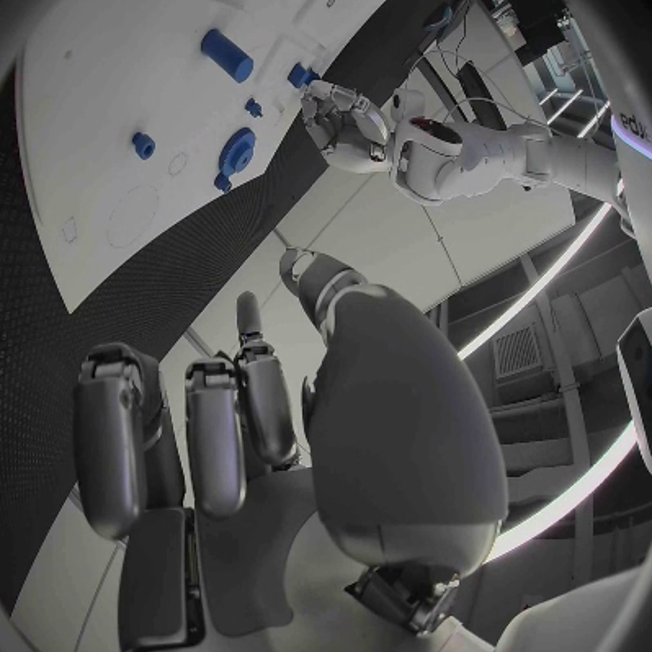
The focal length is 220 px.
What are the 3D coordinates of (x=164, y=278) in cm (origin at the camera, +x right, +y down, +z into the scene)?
(-29.4, -7.4, 33.6)

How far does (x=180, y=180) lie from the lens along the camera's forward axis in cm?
19.6

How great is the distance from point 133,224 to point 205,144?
0.341 feet

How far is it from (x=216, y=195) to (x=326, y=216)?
1.235 meters

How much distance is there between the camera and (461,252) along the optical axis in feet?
4.488

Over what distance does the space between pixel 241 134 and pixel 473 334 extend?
3106 mm

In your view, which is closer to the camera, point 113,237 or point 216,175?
point 113,237

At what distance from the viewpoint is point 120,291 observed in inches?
8.60

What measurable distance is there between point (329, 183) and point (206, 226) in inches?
48.32

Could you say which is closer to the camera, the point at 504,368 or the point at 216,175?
the point at 216,175

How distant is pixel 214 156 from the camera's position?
0.224 m

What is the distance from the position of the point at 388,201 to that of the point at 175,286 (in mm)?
1347

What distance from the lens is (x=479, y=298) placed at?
8.496ft

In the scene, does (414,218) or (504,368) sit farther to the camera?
(504,368)

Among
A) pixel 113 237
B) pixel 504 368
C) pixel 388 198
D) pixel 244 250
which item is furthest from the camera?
pixel 504 368

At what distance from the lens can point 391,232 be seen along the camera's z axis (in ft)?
4.640

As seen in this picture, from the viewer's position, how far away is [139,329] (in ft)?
1.143

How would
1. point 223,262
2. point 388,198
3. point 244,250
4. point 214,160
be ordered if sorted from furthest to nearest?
point 388,198
point 244,250
point 223,262
point 214,160

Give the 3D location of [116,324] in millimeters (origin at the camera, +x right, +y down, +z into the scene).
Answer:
(-327, -7, 251)

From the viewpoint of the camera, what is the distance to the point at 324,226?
1460 millimetres

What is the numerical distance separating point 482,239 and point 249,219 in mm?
1505

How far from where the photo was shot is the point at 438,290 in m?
1.478

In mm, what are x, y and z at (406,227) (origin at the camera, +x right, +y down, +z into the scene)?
(539, -526, 1392)
